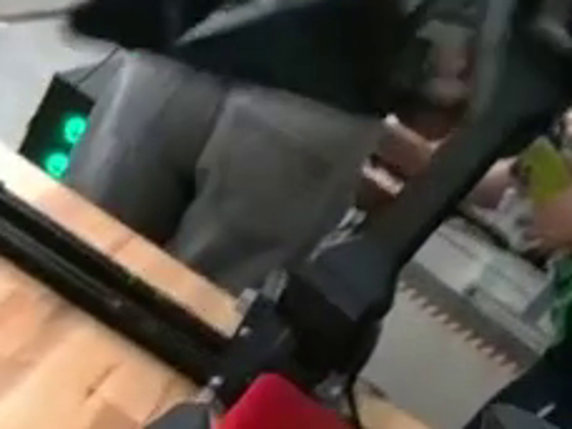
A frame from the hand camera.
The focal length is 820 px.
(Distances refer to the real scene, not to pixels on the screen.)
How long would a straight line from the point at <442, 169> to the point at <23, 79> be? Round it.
122 inches

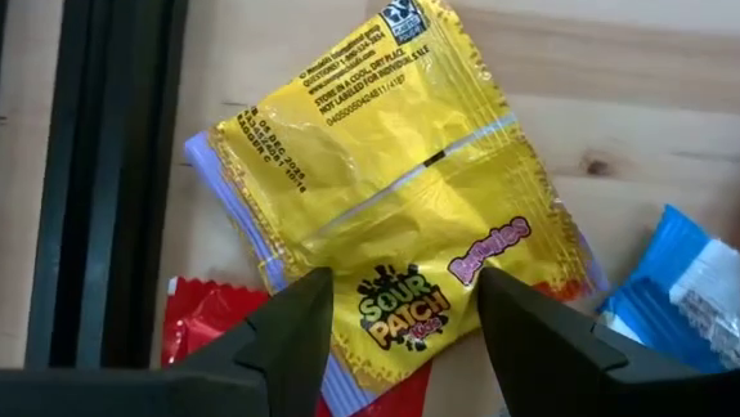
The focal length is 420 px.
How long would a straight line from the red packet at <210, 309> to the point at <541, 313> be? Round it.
3 inches

